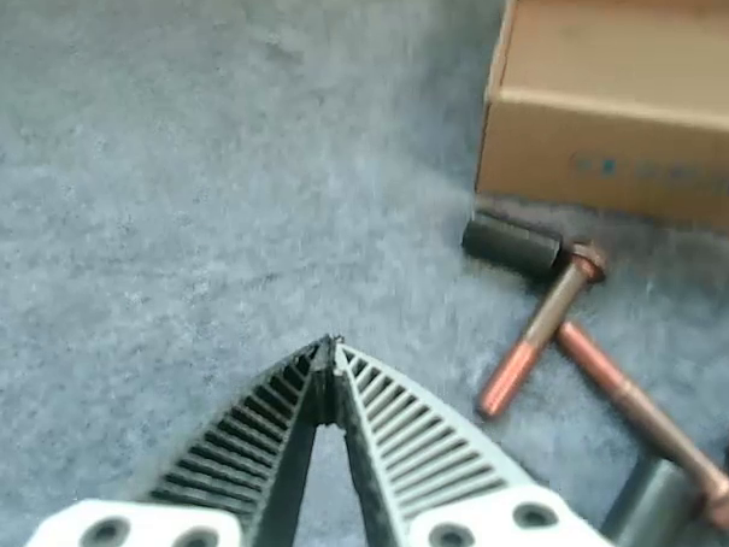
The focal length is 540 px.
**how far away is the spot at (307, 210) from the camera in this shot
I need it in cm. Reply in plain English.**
23.3 cm.

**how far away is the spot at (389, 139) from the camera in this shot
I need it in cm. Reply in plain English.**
25.0 cm.

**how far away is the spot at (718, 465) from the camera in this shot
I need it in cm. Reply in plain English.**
15.1 cm.

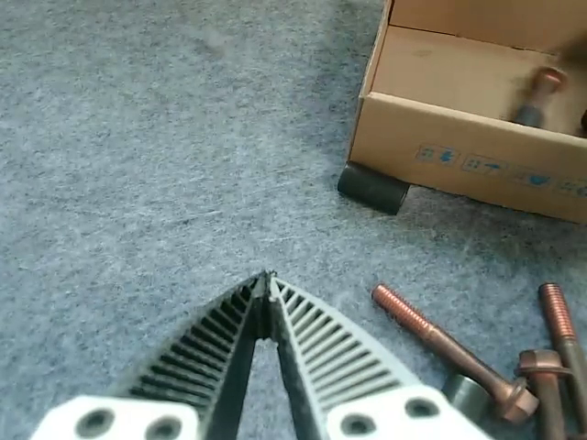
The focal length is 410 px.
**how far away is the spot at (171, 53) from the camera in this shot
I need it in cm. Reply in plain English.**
28.8 cm.

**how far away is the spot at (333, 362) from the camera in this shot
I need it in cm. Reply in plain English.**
9.3 cm.

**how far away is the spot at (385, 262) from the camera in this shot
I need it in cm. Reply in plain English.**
19.9 cm.

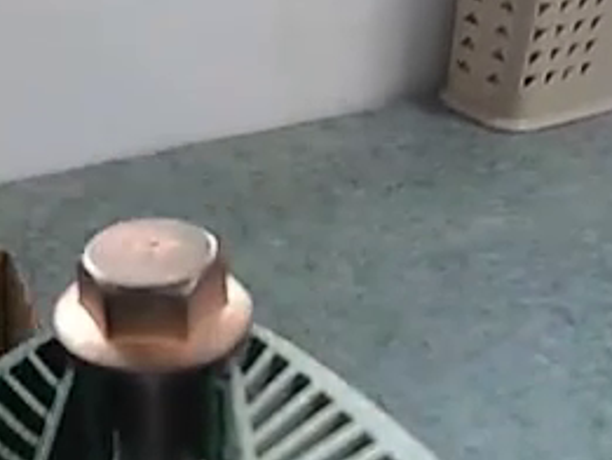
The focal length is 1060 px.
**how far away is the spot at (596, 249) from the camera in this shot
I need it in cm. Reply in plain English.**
54.9 cm.

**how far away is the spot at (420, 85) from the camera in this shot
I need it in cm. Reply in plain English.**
71.4 cm.

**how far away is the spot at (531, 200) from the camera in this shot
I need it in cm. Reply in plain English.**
59.3 cm.

